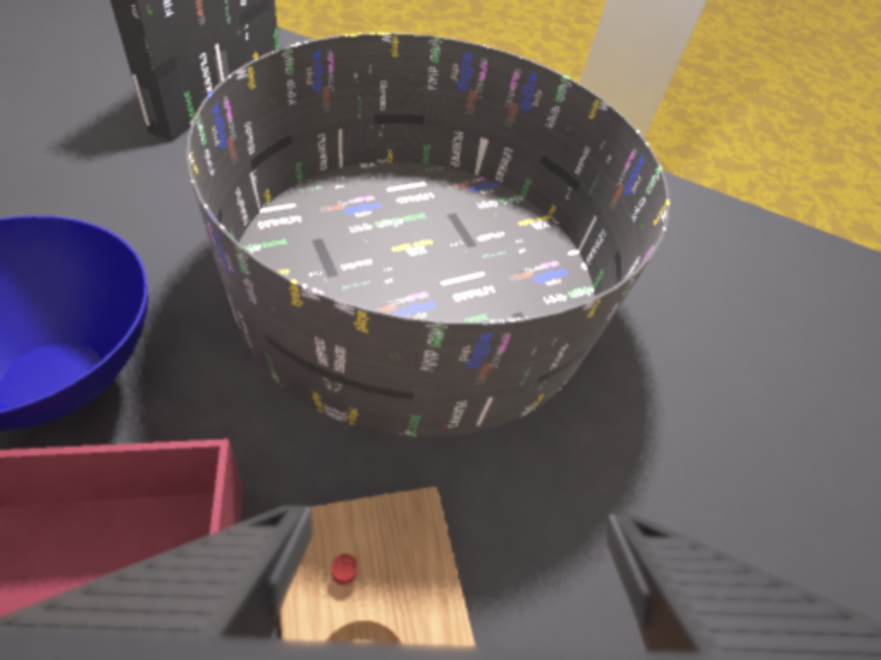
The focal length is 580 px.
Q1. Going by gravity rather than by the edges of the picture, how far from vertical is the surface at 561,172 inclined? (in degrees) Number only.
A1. 3

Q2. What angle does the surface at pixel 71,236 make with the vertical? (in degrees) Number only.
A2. 16

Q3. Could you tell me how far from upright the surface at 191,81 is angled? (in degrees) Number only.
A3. 0

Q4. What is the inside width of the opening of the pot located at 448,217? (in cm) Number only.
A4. 26

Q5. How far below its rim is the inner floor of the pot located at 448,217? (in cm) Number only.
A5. 10

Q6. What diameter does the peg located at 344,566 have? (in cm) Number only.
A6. 1

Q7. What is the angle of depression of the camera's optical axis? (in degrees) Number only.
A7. 50

